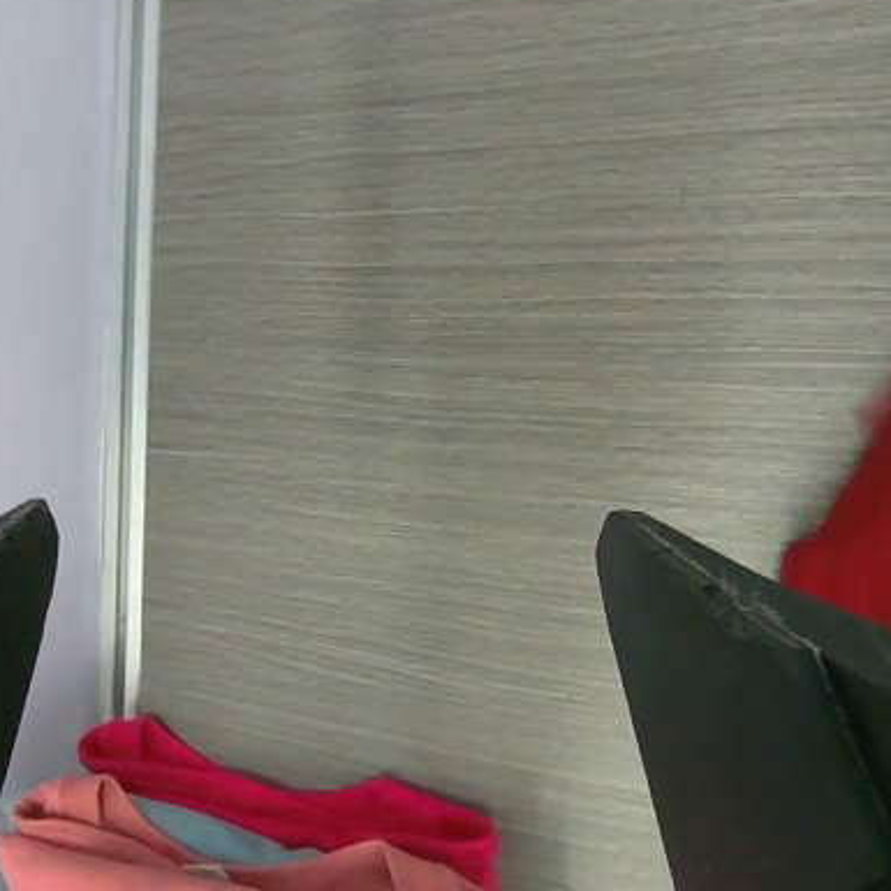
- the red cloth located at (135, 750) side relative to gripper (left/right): left
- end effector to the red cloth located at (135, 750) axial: 8.9 centimetres
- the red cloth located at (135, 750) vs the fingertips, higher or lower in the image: lower
